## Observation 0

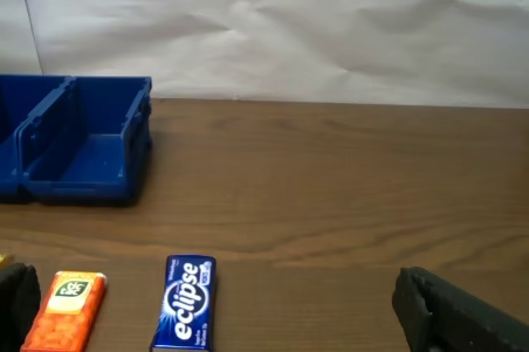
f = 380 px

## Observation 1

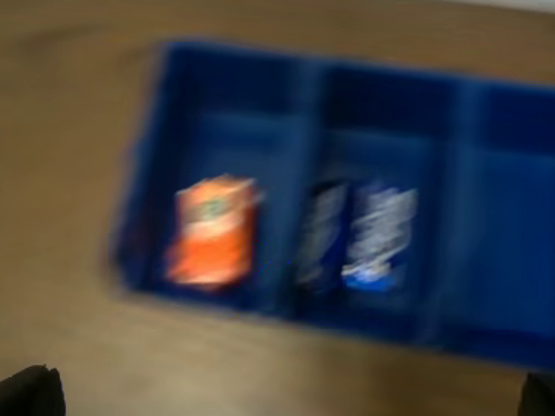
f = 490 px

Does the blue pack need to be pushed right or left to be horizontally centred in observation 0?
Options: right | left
right
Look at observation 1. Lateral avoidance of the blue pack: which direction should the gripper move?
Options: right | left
left
